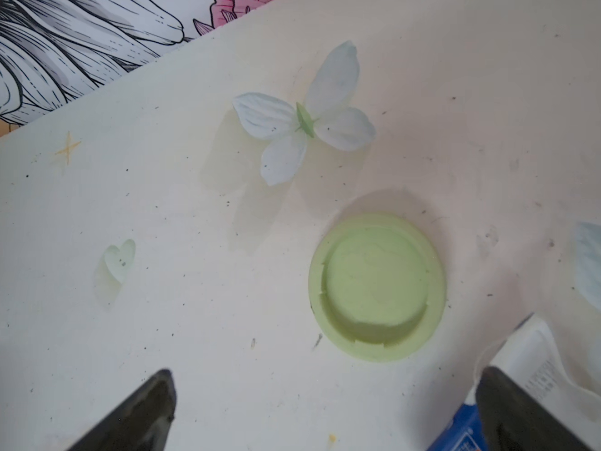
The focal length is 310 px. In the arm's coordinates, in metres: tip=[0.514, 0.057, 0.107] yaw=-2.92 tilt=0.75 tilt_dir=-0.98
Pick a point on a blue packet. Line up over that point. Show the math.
Blue packet: at (454, 441)
Going straight down, the gripper lands at: (376, 335)
Gap right in the image ≈ 0.039 m
Gap up in the image ≈ -0.037 m
Image right, in the arm's axes = (cos(yaw), sin(yaw)) = (cos(-2.92), sin(-2.92)) = (-0.976, -0.220)
Image up, in the arm's axes = (-sin(yaw), cos(yaw)) = (0.220, -0.976)
Move = gap right * image right + gap up * image up = 0.039 * (-0.976, -0.220) + (-0.037) * (0.220, -0.976) = (-0.046, 0.028) m
New position = tip + move = (0.514, 0.057) + (-0.046, 0.028) = (0.468, 0.085) m
Length of the move = sqrt((-0.046)^2 + 0.028^2) = 0.054 m
Lined up already (within 0.02 m)? 0.054 >= 0.02, so no
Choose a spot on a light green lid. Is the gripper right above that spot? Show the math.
Light green lid: at (377, 286)
Going straight down, the gripper lands at: (376, 335)
Gap right in the image ≈ 0.001 m
Gap up in the image ≈ 0.026 m
Image right, in the arm's axes = (cos(yaw), sin(yaw)) = (cos(-2.92), sin(-2.92)) = (-0.976, -0.220)
Image up, in the arm's axes = (-sin(yaw), cos(yaw)) = (0.220, -0.976)
Move = gap right * image right + gap up * image up = 0.001 * (-0.976, -0.220) + 0.026 * (0.220, -0.976) = (0.005, -0.026) m
New position = tip + move = (0.514, 0.057) + (0.005, -0.026) = (0.519, 0.031) m
Length of the move = sqrt(0.005^2 + (-0.026)^2) = 0.026 m
Lined up (within 0.02 m)? 0.026 >= 0.02, so no
